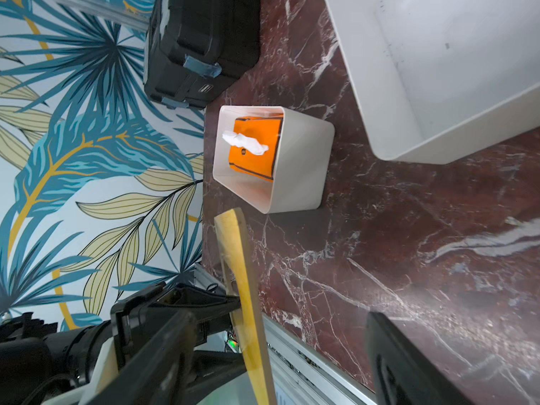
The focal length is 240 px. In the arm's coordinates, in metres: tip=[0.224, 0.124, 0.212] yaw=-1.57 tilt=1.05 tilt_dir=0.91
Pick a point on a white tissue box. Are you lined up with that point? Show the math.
White tissue box: at (292, 193)
Where the gripper would land, going straight down: (463, 264)
Error right in the image ≈ -0.167 m
Error up in the image ≈ 0.066 m
Image right, in the arm's axes = (cos(yaw), sin(yaw)) = (cos(-1.57), sin(-1.57)) = (0.001, -1.000)
Image up, in the arm's axes = (-sin(yaw), cos(yaw)) = (1.000, 0.001)
Move = error right × image right + error up × image up = -0.167 × (0.001, -1.000) + 0.066 × (1.000, 0.001) = (0.066, 0.167) m
Goal = tip + move = (0.224, 0.124) + (0.066, 0.167) = (0.290, 0.291) m
Length of the move = √(0.066² + 0.167²) = 0.180 m
Lined up (within 0.02 m)? 0.180 ≥ 0.02, so no
